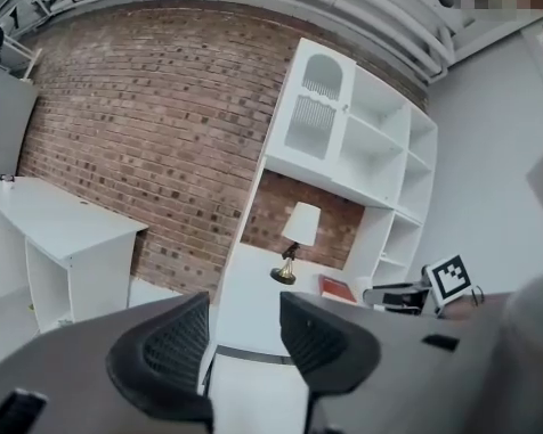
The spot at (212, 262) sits 38.4 in from the camera.
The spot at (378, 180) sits 36.8 in from the camera.
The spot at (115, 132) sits 29.0 in from the camera.
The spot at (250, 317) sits 18.5 in from the camera.
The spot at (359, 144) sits 36.3 in from the camera.
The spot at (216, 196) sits 36.4 in from the camera.
